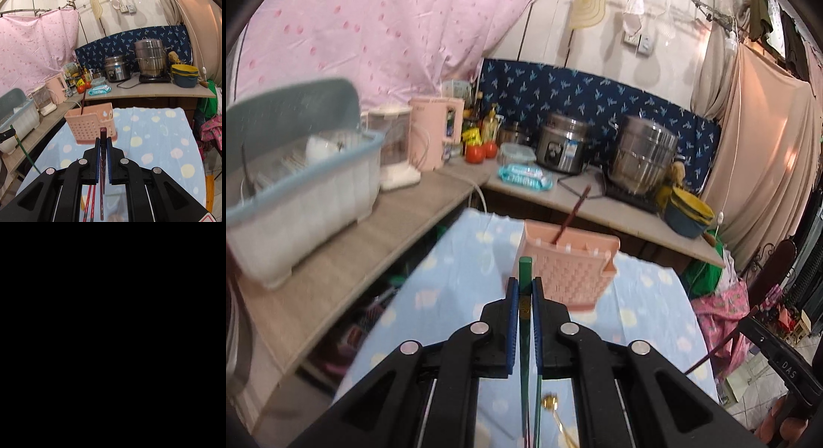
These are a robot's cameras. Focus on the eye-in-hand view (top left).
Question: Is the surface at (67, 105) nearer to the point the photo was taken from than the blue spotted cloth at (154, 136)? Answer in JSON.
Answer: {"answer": false}

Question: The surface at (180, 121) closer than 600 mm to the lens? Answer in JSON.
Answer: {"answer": true}

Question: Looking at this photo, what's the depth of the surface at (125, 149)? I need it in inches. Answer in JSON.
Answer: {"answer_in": 14.9}

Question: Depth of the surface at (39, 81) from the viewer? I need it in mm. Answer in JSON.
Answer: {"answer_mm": 825}

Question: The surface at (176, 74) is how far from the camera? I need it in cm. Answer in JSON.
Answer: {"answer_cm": 63.3}

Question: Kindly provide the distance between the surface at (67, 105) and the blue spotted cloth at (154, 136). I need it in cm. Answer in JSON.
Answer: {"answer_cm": 65.4}

